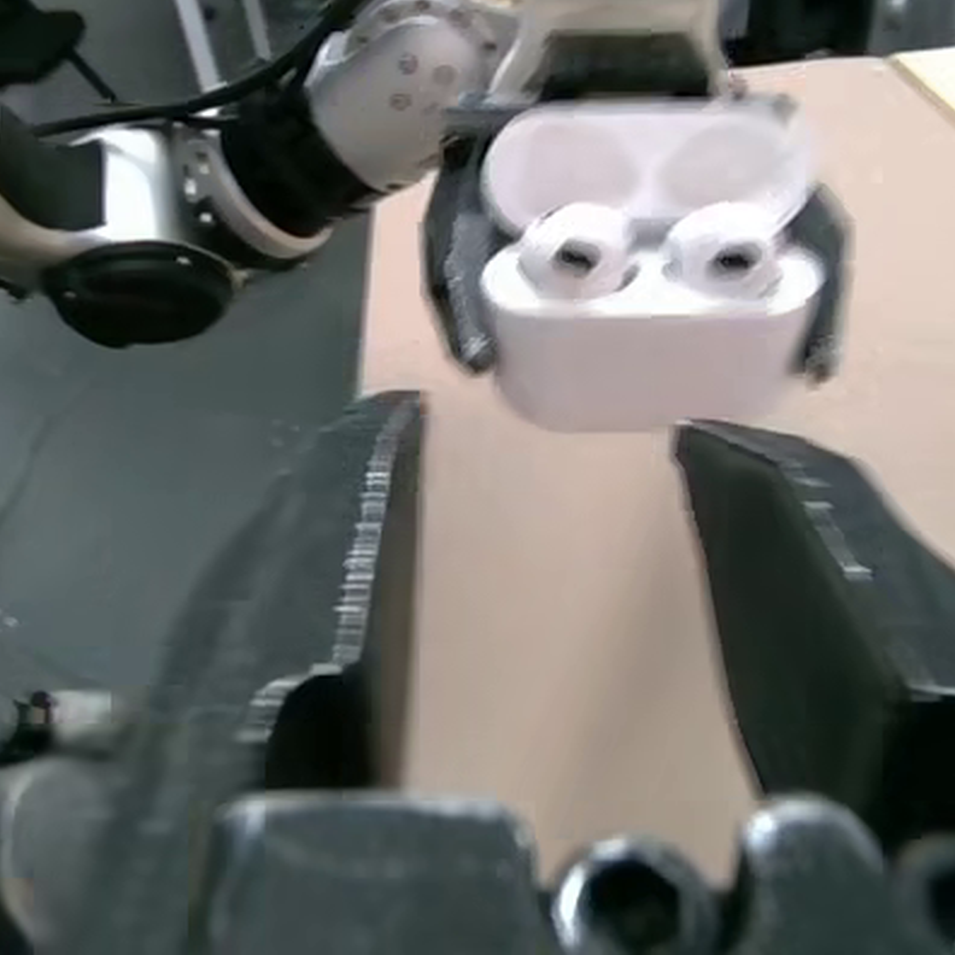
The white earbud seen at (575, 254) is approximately 16 mm in width.
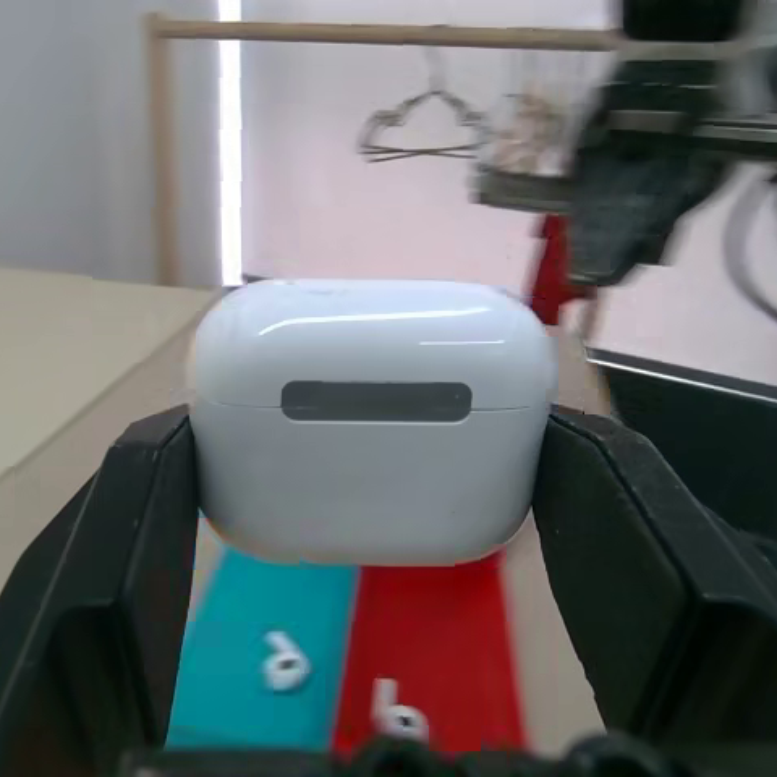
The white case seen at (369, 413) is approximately 48 mm in width.
